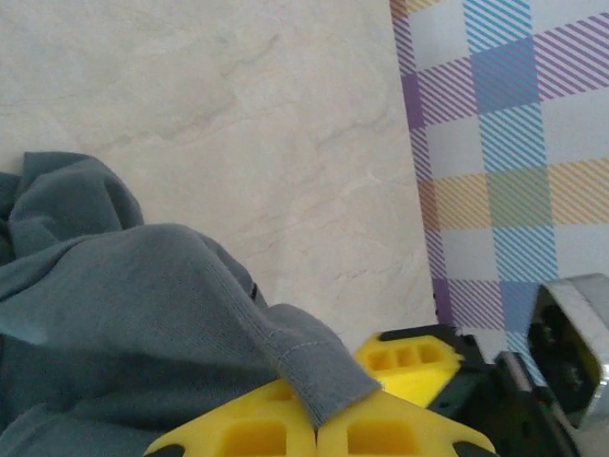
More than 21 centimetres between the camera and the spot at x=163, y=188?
Yes
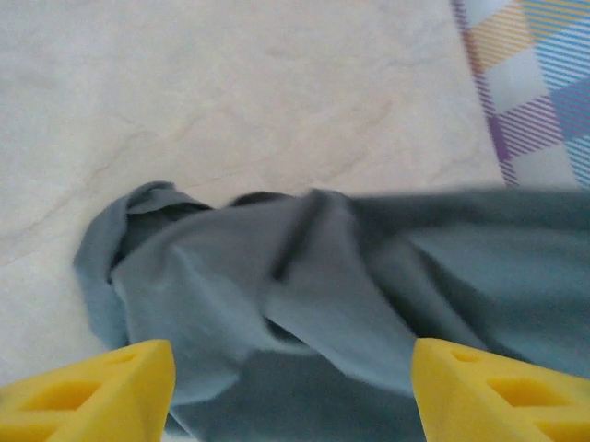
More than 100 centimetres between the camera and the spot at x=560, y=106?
No
